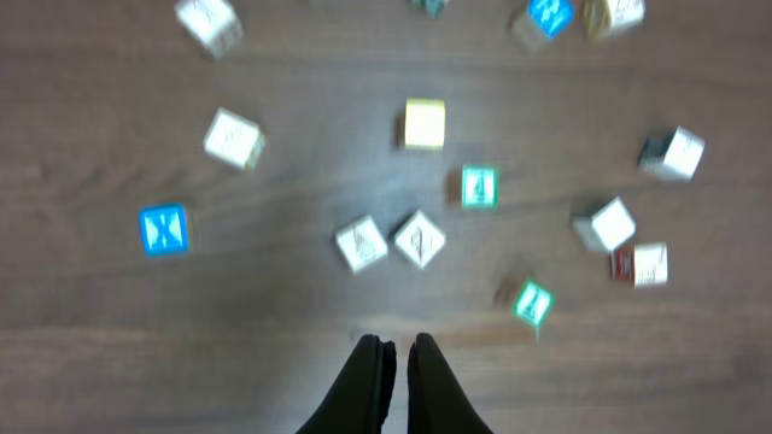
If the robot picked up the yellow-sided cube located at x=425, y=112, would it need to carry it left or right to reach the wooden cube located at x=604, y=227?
Right

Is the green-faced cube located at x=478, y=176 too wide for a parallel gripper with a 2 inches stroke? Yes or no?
No

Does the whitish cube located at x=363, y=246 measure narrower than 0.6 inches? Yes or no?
No

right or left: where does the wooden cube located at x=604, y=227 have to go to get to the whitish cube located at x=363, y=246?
Left

